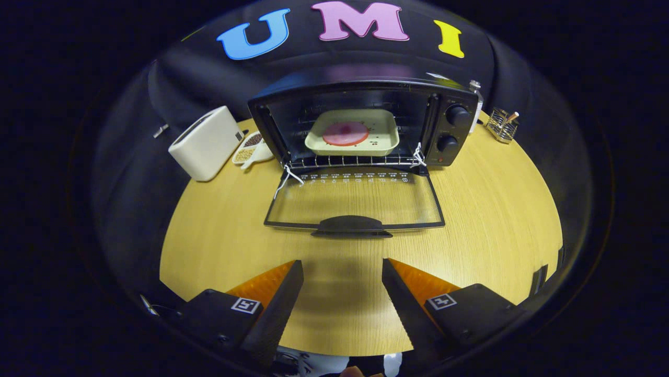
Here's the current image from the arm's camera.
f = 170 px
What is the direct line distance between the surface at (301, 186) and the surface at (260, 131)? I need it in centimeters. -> roughly 14.6 centimeters
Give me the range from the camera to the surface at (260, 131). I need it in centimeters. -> roughly 24.2 centimeters
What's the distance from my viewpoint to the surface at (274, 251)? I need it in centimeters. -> roughly 26.7 centimeters
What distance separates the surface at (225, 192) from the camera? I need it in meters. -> roughly 0.374 meters
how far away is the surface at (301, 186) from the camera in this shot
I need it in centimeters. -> roughly 33.4 centimeters
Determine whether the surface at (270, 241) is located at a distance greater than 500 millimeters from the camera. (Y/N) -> N
